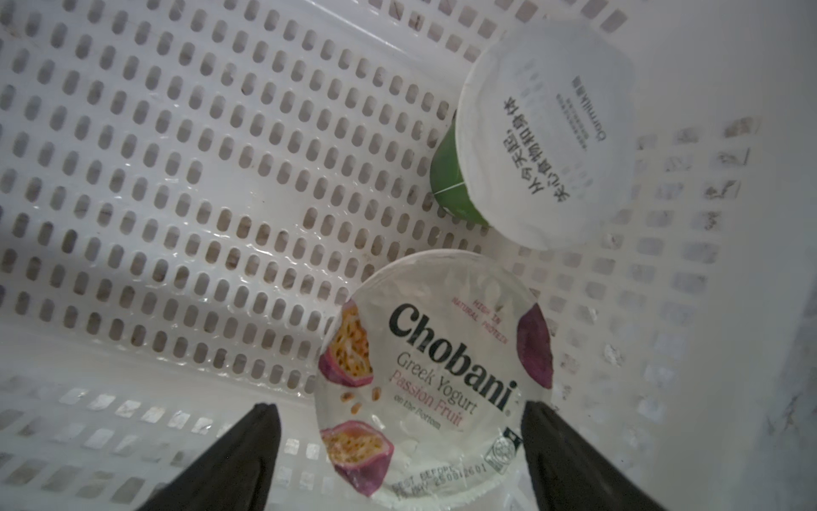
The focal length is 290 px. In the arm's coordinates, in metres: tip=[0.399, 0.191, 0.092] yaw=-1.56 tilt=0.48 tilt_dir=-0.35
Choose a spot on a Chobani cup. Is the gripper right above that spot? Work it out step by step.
Chobani cup: at (432, 376)
Going straight down, the gripper lands at: (398, 400)
Error right in the picture ~ 0.013 m
Error up in the picture ~ 0.008 m
Picture right, in the arm's axes = (cos(yaw), sin(yaw)) = (cos(-1.56), sin(-1.56)) = (0.011, -1.000)
Picture up, in the arm's axes = (-sin(yaw), cos(yaw)) = (1.000, 0.011)
Move = error right * picture right + error up * picture up = 0.013 * (0.011, -1.000) + 0.008 * (1.000, 0.011) = (0.008, -0.013) m
Goal = tip + move = (0.399, 0.191) + (0.008, -0.013) = (0.407, 0.178) m
Distance to move = sqrt(0.008**2 + (-0.013)**2) = 0.015 m
Lined up (within 0.02 m)? 0.015 < 0.02, so yes
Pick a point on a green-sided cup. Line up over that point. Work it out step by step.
Green-sided cup: at (531, 154)
Going straight down, the gripper lands at: (398, 400)
Error right in the picture ~ 0.041 m
Error up in the picture ~ 0.082 m
Picture right, in the arm's axes = (cos(yaw), sin(yaw)) = (cos(-1.56), sin(-1.56)) = (0.011, -1.000)
Picture up, in the arm's axes = (-sin(yaw), cos(yaw)) = (1.000, 0.011)
Move = error right * picture right + error up * picture up = 0.041 * (0.011, -1.000) + 0.082 * (1.000, 0.011) = (0.082, -0.040) m
Goal = tip + move = (0.399, 0.191) + (0.082, -0.040) = (0.481, 0.151) m
Distance to move = sqrt(0.082**2 + (-0.040)**2) = 0.091 m
Lined up before moving (within 0.02 m)? 0.091 >= 0.02, so no
